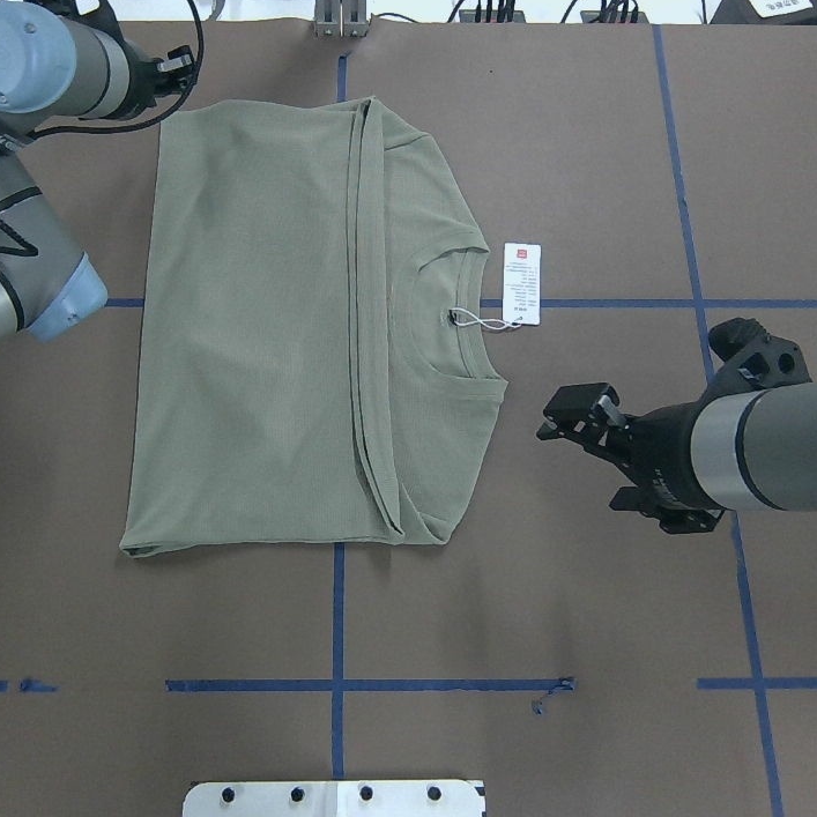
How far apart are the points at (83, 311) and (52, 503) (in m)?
0.243
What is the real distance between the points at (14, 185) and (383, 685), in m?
0.544
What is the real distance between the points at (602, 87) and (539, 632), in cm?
67.2
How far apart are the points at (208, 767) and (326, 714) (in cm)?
11.5
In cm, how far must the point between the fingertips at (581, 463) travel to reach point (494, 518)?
14.9
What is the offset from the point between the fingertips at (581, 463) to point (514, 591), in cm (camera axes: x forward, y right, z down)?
9.4, -4.0, 13.1
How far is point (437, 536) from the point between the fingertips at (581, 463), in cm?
17.2
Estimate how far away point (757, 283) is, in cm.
90.9
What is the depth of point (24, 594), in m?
0.785
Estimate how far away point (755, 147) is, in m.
0.979
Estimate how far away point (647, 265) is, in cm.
92.3
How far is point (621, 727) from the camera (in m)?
0.745
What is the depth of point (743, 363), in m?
0.559
